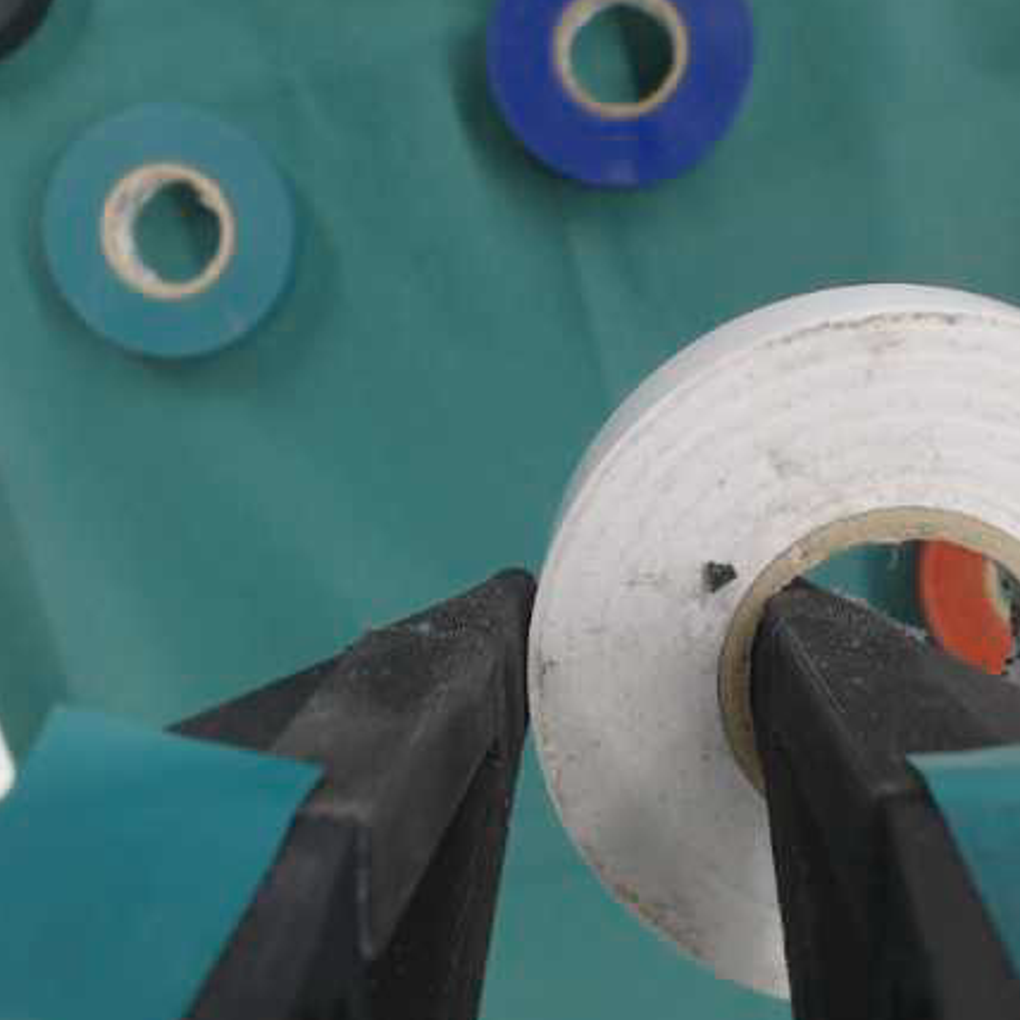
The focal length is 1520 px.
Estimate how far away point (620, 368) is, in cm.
46.2
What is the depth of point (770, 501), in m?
0.14
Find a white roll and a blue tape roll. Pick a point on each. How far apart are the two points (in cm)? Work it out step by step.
White roll: pixel (859, 415), depth: about 13.6 cm
Blue tape roll: pixel (604, 144), depth: about 43.8 cm
Offset across the image: about 10.8 cm
Depth offset = 43.8 - 13.6 = 30.2 cm
Distance = sqrt(offset across the image^2 + depth offset^2) = sqrt(10.8^2 + 30.2^2) = 32.1 cm
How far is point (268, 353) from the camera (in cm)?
46.1
